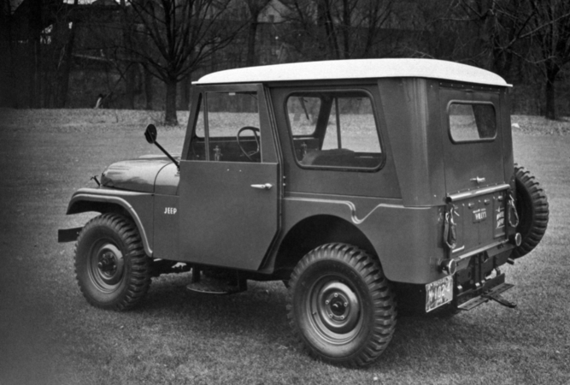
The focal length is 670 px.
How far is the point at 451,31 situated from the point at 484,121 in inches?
658

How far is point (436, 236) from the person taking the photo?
3.98 meters

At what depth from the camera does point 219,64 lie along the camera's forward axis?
1212 inches

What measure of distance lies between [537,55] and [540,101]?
11457mm

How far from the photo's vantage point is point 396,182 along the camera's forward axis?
408cm

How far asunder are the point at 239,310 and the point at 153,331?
2.80 ft

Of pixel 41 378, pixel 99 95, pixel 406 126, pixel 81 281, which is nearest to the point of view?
pixel 41 378

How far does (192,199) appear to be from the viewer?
491 cm

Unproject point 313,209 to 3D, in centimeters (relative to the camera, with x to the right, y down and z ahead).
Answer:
(18, 11, 436)

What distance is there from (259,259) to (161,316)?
49.3 inches

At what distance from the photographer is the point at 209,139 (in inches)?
196

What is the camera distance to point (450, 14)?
66.8 ft

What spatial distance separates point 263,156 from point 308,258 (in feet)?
2.60

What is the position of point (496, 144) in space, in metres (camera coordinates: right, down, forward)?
(1.61, -0.37, 5.11)

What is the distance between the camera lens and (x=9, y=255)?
157cm

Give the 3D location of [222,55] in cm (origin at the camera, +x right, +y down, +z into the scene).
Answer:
(-290, -639, 3114)

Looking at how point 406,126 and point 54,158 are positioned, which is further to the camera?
point 54,158

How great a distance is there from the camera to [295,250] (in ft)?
15.7

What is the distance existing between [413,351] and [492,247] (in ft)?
3.15

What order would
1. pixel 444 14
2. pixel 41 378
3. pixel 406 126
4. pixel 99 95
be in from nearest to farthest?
pixel 41 378 < pixel 406 126 < pixel 444 14 < pixel 99 95

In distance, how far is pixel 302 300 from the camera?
4.38 metres

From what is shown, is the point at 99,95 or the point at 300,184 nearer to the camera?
the point at 300,184

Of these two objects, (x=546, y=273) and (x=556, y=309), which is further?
(x=546, y=273)
